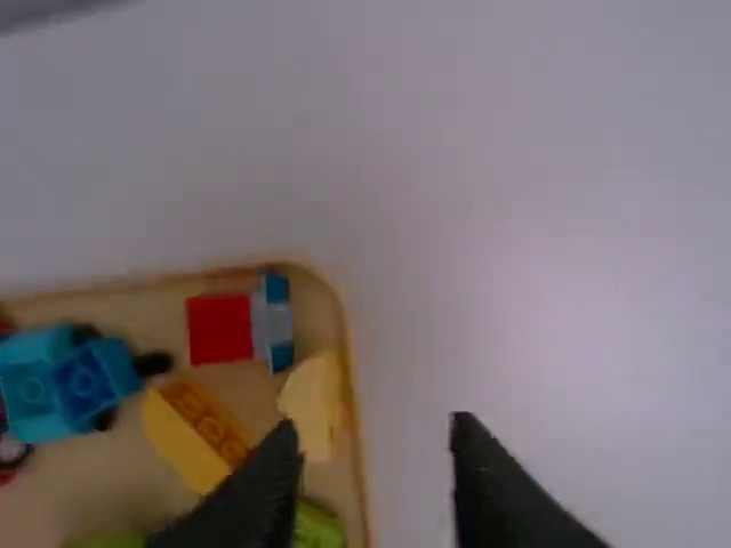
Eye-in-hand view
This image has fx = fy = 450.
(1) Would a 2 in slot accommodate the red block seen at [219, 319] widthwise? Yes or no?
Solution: Yes
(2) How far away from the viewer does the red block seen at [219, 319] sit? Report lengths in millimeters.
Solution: 213
